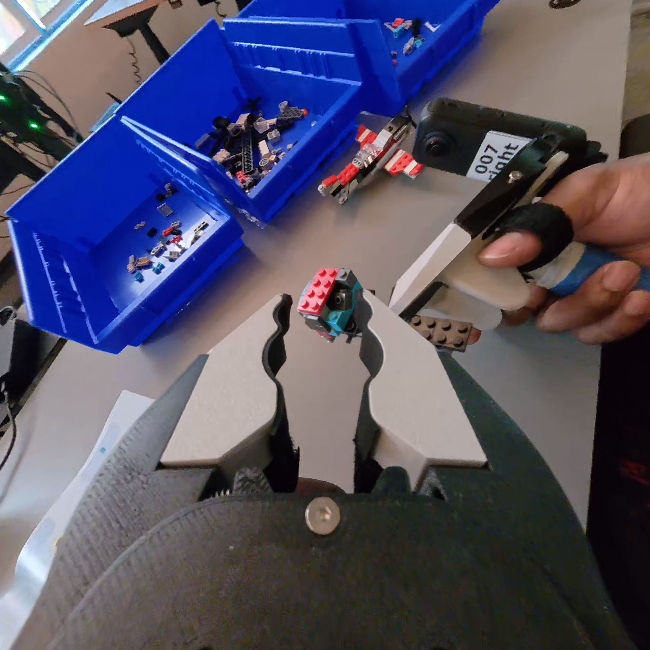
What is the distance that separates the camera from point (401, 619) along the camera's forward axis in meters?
0.039

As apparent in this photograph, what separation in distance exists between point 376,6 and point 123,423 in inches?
28.11

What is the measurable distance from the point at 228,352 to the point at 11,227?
0.481 metres

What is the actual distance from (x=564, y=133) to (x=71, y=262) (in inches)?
22.31

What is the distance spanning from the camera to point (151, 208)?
0.467 m

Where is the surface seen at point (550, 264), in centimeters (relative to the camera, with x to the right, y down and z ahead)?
(13.6, -3.6, 17.3)

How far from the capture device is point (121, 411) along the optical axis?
315 millimetres

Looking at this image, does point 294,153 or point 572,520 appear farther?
point 294,153

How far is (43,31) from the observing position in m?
1.804

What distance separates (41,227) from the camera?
419 millimetres

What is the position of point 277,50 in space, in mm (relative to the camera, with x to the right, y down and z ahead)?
(-65, -372, 381)

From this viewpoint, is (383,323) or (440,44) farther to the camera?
(440,44)

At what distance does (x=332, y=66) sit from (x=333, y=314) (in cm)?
35.8

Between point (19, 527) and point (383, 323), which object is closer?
point (383, 323)

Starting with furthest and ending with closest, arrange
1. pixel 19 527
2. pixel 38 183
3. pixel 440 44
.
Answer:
pixel 38 183, pixel 440 44, pixel 19 527

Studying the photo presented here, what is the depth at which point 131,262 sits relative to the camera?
0.414 meters

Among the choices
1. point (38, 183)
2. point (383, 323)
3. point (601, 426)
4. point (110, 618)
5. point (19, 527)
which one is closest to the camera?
point (110, 618)

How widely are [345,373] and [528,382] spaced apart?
0.458ft

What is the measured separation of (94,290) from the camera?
1.249 feet

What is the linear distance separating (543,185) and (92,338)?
1.370ft

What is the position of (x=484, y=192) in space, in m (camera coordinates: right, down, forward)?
(0.086, -0.072, 0.154)

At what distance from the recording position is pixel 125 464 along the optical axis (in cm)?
6.2

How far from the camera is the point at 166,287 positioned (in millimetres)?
307
